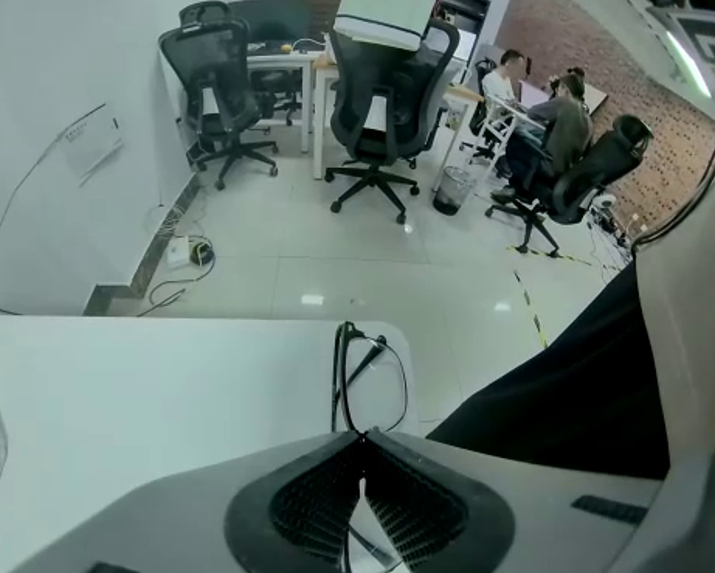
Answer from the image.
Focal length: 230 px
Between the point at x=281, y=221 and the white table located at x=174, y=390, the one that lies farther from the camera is the point at x=281, y=221.
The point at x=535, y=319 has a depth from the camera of 3.9 feet.
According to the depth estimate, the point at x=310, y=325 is 0.5 feet from the camera.
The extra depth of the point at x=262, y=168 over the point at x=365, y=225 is 0.9 feet.
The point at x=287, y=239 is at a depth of 4.1 feet.
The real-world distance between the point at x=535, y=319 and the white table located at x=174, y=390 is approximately 5.2 feet.
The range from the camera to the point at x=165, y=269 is 3.5 feet.
